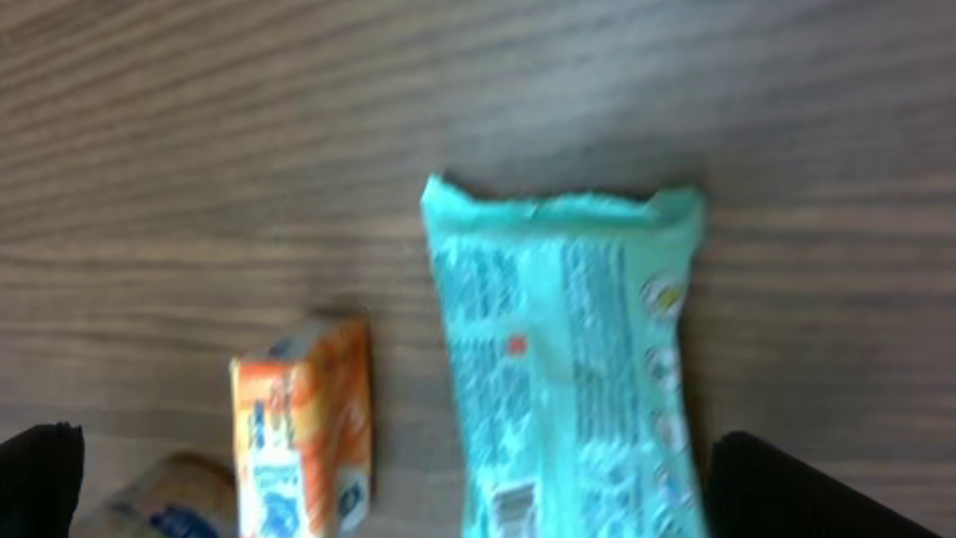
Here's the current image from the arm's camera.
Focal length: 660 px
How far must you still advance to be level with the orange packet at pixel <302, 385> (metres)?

0.079 m or so.

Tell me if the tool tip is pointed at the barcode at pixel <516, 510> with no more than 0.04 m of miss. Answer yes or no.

no

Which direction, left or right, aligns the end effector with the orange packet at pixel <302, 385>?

My answer: left.

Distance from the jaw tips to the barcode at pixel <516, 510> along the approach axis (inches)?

The barcode at pixel <516, 510>: 2.9 in.

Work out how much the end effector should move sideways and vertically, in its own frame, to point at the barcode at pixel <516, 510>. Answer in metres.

To center the barcode at pixel <516, 510> on the tool axis, the gripper moves 0.036 m right and 0.092 m down.

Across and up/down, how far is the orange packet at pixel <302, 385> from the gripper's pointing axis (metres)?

The gripper should go 0.027 m left and 0.049 m down.

